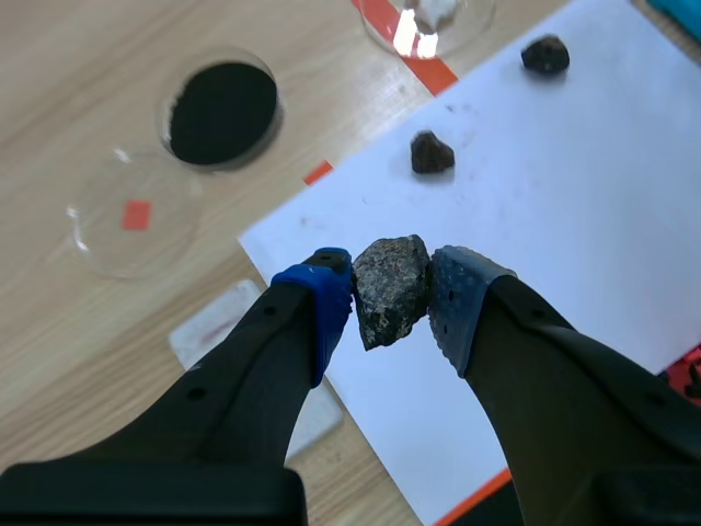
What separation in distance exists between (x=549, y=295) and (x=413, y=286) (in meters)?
0.146

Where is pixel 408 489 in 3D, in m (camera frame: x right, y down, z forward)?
(0.030, 0.120, 0.236)

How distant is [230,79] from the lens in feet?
0.984

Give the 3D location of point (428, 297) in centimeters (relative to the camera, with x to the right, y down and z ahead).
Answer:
(2.5, 0.9, 14.3)

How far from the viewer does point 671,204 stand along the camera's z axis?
24.9cm

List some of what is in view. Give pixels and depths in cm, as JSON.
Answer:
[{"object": "white paper sheet", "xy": [548, 207], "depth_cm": 25.7}, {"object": "grey speckled mineral", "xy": [390, 283], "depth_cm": 13.6}, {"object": "white streak plate", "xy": [215, 322], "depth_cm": 25.8}]

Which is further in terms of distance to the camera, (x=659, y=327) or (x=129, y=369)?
(x=129, y=369)

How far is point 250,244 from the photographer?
276mm

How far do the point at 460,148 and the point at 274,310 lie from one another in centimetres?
20.6

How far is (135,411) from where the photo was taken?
0.262 metres

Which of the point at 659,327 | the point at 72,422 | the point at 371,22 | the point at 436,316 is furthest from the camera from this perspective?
the point at 371,22

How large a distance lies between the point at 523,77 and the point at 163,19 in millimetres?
265

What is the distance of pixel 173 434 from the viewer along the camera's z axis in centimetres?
6.8

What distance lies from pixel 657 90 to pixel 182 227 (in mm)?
314

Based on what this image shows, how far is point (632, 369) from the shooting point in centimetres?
8.0

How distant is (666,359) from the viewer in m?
0.234

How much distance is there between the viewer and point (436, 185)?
268 millimetres
